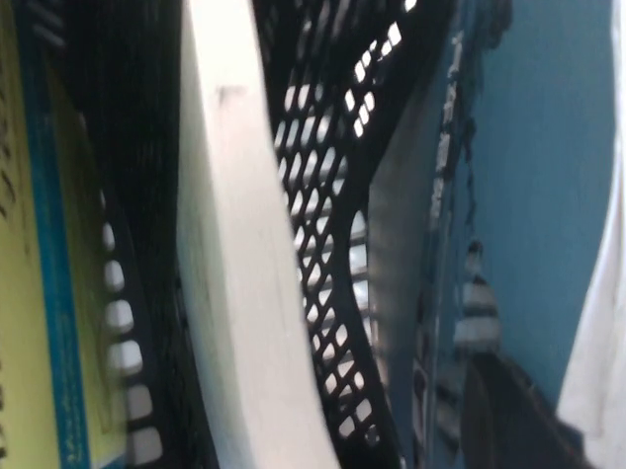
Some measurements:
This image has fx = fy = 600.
Estimate the distance that separates the surface at (282, 431) and the surface at (134, 304). Use a full sentence.
The segment joining the surface at (282, 431) and the surface at (134, 304) has a length of 22.2cm.
Estimate the distance that separates the surface at (163, 386) and the surface at (140, 277). Use a full sentence.
The segment joining the surface at (163, 386) and the surface at (140, 277) has a length of 5.7cm.
Estimate the distance that separates the surface at (225, 178) and the surface at (565, 453). Use a full sentence.
The segment joining the surface at (225, 178) and the surface at (565, 453) has a length of 7.5cm.
Which lies at the greater depth: the surface at (225, 178) or the surface at (139, 275)? Use a full sentence.
Between the surface at (225, 178) and the surface at (139, 275), the more distant from the lens is the surface at (139, 275).
whats closer to the camera the surface at (163, 386) or the surface at (282, 431)
Use a full sentence.
Of the surface at (163, 386) and the surface at (282, 431), the shallower in depth is the surface at (282, 431).
